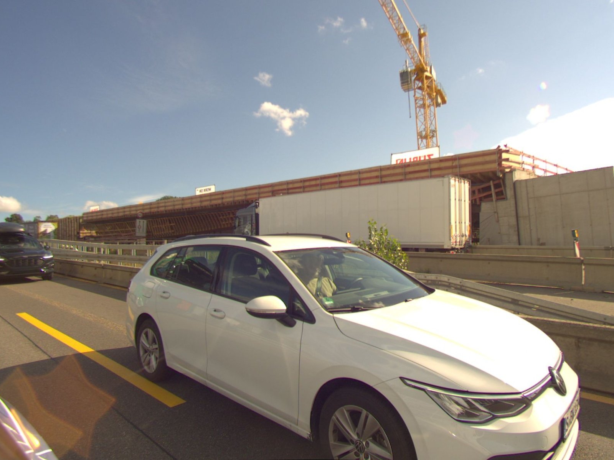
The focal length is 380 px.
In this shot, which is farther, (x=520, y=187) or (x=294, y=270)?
(x=520, y=187)

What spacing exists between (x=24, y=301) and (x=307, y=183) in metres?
23.5

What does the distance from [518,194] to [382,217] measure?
340 inches

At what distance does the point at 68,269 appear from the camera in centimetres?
1528

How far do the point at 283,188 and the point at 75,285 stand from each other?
21.7 meters

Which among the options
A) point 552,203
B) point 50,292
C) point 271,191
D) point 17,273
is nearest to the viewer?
point 50,292

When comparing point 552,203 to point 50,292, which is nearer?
point 50,292

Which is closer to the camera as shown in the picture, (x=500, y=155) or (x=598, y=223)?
(x=598, y=223)

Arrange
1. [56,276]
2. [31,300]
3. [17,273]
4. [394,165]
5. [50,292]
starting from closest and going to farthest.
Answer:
[31,300], [50,292], [17,273], [56,276], [394,165]

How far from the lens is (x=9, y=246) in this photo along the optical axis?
49.4 feet

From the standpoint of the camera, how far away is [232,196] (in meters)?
37.3

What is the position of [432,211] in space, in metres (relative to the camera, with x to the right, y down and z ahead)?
(5.91, -0.82, 17.83)

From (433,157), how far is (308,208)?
859 cm

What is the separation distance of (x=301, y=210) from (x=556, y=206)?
46.7ft

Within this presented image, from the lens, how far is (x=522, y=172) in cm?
2237

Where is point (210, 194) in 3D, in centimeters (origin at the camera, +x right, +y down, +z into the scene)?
(-985, -350, 3955)

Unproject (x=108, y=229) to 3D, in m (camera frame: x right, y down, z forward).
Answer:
(-30.83, -0.04, 60.49)

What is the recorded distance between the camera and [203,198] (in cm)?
4030

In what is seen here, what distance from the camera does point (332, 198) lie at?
2205 centimetres

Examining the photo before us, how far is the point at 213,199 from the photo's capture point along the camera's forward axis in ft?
129

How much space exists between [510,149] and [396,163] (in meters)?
7.05

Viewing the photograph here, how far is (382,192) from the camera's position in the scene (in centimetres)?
1972

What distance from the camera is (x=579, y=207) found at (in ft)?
65.1
